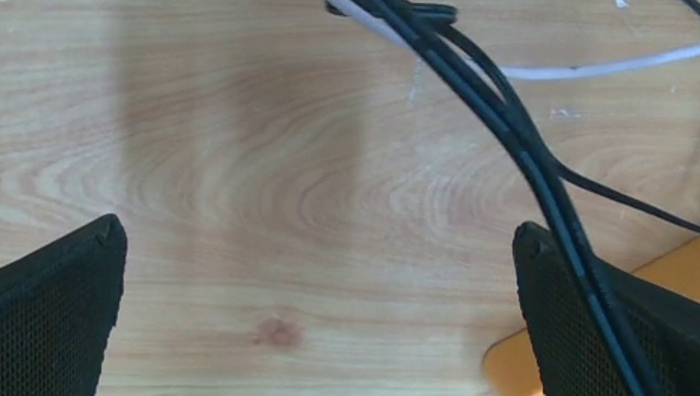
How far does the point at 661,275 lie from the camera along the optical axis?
0.241m

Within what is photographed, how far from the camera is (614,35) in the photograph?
0.219m

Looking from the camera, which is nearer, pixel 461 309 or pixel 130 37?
pixel 130 37

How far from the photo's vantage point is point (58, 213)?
20.9cm

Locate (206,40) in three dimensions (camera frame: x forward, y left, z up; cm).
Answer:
(20.0, 4.5, 4.9)

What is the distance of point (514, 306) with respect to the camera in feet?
0.806

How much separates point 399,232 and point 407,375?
5.7 cm

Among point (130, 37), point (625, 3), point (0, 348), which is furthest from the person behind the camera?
point (625, 3)

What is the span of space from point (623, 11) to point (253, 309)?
0.161 meters

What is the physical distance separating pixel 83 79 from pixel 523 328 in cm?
17.7

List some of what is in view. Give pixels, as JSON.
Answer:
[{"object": "thin black cable", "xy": [452, 61]}]

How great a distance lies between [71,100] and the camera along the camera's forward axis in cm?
19.9

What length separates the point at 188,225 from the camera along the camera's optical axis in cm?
21.7

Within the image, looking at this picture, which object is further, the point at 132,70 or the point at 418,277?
the point at 418,277

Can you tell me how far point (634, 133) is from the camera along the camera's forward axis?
231 millimetres

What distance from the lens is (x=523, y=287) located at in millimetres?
146

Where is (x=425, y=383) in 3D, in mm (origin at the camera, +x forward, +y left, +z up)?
(250, -28, -68)

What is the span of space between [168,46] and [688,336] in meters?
0.164
